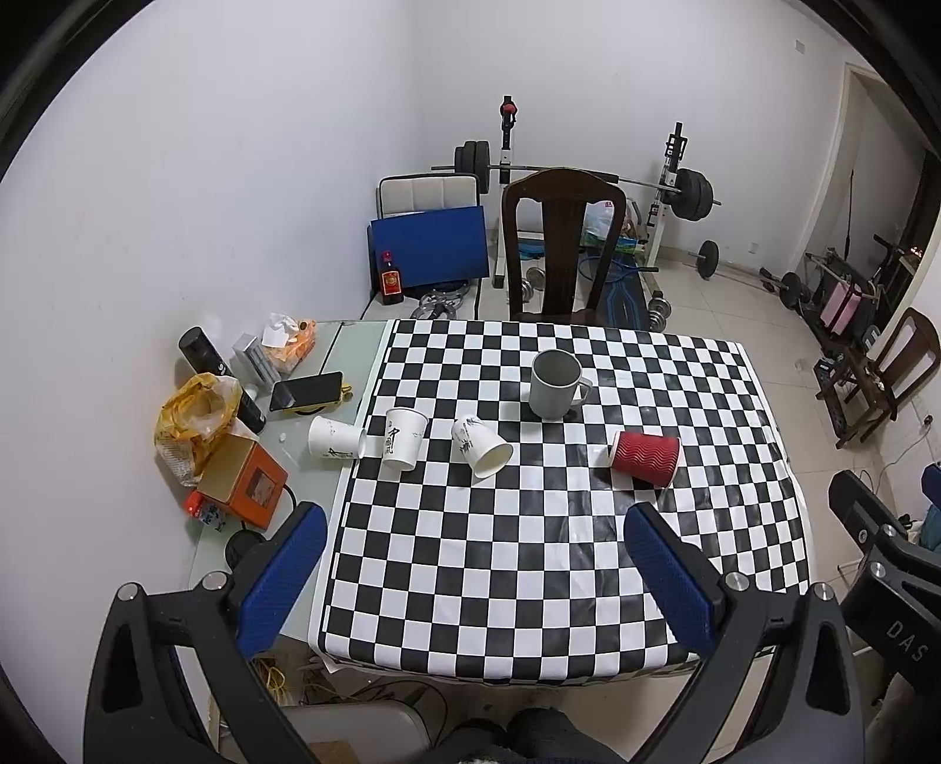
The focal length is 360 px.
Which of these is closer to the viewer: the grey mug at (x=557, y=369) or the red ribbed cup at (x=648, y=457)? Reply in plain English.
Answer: The red ribbed cup is nearer the lens.
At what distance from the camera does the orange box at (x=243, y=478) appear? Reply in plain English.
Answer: About 46.6 centimeters from the camera.
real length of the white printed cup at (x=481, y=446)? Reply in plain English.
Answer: Roughly 10.4 centimeters at its longest.
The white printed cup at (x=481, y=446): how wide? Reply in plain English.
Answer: Approximately 6.1 centimeters.
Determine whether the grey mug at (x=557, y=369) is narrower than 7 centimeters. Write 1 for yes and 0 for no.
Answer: 0
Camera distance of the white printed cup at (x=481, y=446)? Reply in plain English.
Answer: 54.4 centimeters from the camera.
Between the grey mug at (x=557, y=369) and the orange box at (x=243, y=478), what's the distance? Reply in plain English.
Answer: 55.6 centimeters
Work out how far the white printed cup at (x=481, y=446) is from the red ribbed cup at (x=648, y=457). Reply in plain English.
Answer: ~26.5 centimeters
